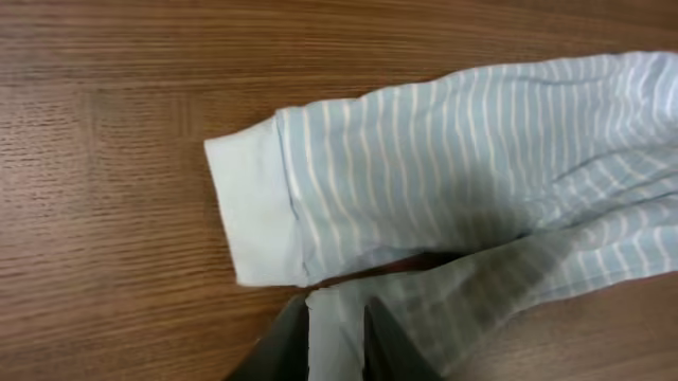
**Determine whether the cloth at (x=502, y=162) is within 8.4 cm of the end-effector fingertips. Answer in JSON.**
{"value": false}

